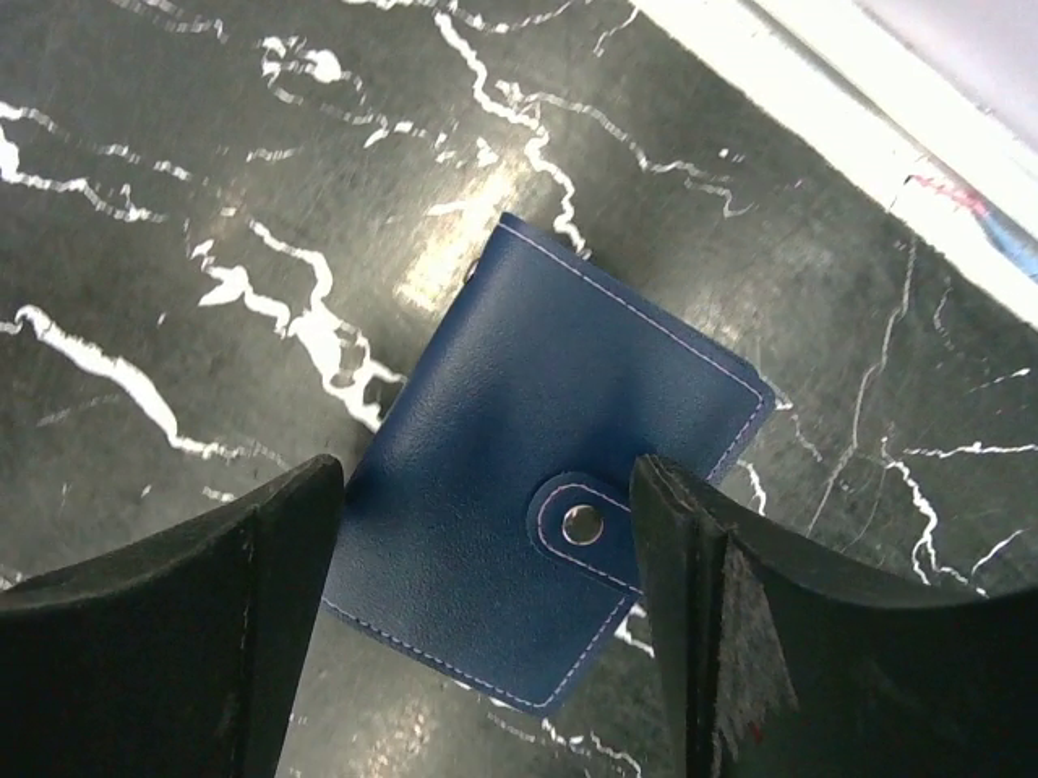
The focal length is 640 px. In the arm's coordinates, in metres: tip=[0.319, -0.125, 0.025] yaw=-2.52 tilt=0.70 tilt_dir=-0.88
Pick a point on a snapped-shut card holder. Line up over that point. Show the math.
Snapped-shut card holder: pixel (544, 438)
Spot straight below the gripper: (485, 466)
Offset right in the image ≈ 0.014 m
Offset up in the image ≈ 0.007 m
Image right, in the arm's axes = (cos(yaw), sin(yaw)) = (cos(-2.52), sin(-2.52)) = (-0.813, -0.582)
Image up, in the arm's axes = (-sin(yaw), cos(yaw)) = (0.582, -0.813)
Move = offset right * image right + offset up * image up = 0.014 * (-0.813, -0.582) + 0.007 * (0.582, -0.813) = (-0.007, -0.014) m
New position = tip + move = (0.319, -0.125) + (-0.007, -0.014) = (0.312, -0.139) m
Distance to move = sqrt((-0.007)^2 + (-0.014)^2) = 0.016 m
Lined up to begin with (within 0.02 m)? 0.016 < 0.02, so yes
